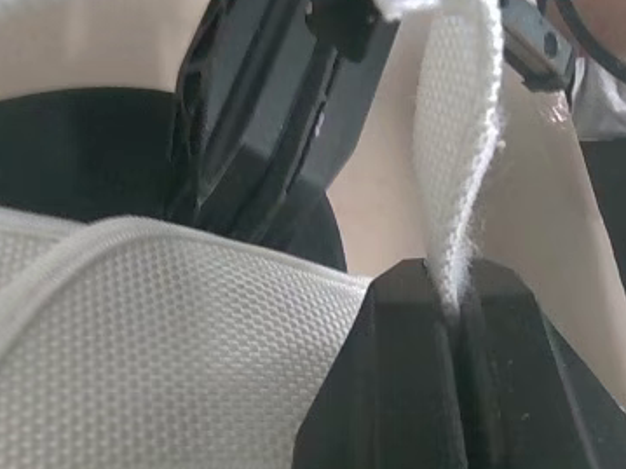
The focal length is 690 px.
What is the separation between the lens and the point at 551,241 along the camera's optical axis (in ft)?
0.849

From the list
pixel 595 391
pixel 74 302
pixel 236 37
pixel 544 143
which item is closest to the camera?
pixel 595 391

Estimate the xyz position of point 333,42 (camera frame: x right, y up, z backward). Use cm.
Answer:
(0.4, 3.3, -12.0)

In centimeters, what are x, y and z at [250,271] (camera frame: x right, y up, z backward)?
(-0.9, -0.6, -10.7)

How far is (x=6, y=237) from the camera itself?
3.84 inches

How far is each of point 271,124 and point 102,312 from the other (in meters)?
0.043

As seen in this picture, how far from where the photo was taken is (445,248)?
3.07 inches

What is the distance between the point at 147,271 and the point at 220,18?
50 millimetres

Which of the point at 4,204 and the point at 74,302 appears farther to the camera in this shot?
the point at 4,204

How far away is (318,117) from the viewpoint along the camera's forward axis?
11.9 cm

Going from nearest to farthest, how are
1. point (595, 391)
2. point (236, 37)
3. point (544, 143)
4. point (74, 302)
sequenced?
point (595, 391) < point (74, 302) < point (236, 37) < point (544, 143)

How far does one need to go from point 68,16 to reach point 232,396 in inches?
5.24

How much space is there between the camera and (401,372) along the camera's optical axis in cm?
6.5

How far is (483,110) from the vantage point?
2.71 inches

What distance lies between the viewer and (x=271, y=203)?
120 mm

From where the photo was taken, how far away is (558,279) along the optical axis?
9.75 inches

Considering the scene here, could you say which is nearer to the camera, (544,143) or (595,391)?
(595,391)

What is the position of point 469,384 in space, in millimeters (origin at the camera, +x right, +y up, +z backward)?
(15, -14, -65)

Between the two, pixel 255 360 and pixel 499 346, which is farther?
pixel 255 360

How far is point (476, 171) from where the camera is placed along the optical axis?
0.071 meters

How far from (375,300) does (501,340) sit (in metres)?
0.016

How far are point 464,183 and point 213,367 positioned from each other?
43 millimetres

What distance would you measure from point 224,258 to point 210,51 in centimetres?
4.1
